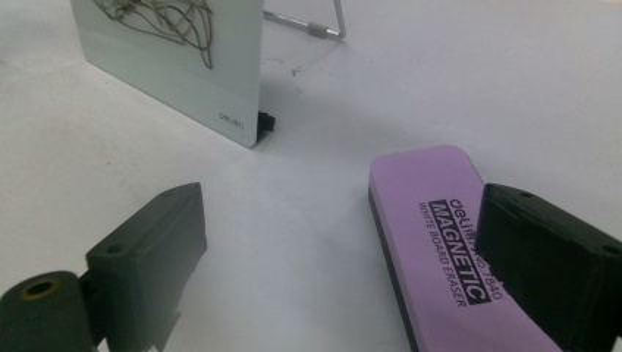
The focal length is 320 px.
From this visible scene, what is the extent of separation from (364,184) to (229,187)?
82mm

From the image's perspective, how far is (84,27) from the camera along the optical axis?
0.890ft

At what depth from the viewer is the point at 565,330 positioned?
2.62 inches

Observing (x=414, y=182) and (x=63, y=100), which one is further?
(x=63, y=100)

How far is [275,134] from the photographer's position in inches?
8.62

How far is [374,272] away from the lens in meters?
0.158

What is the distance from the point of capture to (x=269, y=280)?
0.160m

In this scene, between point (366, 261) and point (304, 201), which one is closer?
point (366, 261)

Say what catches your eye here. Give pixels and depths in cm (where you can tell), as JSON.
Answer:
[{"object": "wire stand", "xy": [316, 30]}, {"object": "eraser", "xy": [432, 220], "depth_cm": 14.1}]

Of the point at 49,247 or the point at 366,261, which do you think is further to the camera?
the point at 49,247

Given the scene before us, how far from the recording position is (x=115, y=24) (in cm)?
24.3

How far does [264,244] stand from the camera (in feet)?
0.562

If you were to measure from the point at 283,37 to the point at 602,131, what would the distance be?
0.247m

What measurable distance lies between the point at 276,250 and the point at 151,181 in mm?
98

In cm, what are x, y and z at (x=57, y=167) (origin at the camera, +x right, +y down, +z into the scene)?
(-17.3, -0.5, 21.7)

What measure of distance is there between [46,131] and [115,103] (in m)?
0.053

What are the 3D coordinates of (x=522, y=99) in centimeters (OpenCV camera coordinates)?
(14.7, -5.3, 21.9)

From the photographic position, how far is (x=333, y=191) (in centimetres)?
18.7
